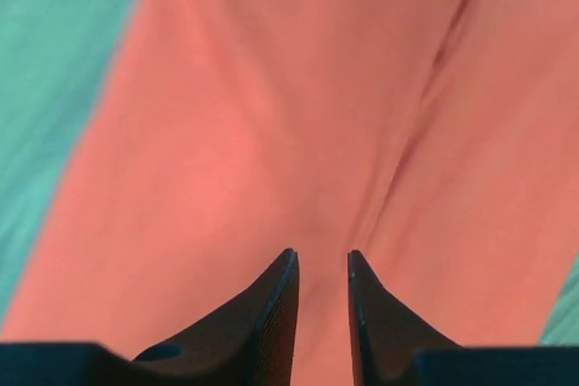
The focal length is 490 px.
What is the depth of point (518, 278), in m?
0.217
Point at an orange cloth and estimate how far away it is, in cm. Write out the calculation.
Position in the image: (410, 81)
Edge pixels: (118, 55), (570, 265)
Size in pixels = sqrt((570 - 118)^2 + (265 - 55)^2) = 498 px
True size ≈ 21.0 cm
Distance = focal length * true size / size in pixels = 490 * 21.0 / 498 = 20.7 cm
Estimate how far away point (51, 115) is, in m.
0.185
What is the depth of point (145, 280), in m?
0.194
